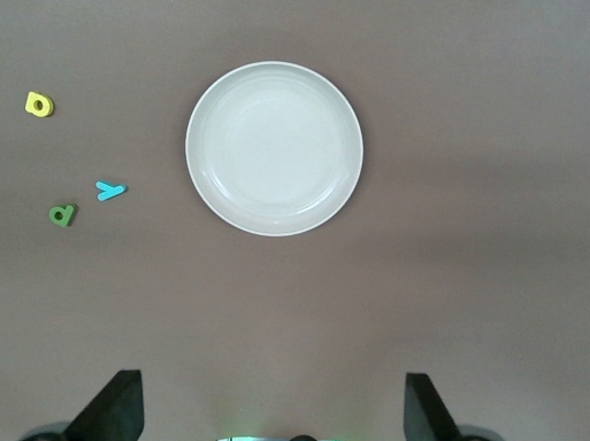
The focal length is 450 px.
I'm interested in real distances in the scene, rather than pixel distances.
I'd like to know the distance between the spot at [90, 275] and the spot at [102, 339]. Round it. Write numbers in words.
ten centimetres
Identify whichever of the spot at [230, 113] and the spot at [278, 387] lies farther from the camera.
the spot at [278, 387]
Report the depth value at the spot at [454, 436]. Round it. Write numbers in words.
eleven centimetres
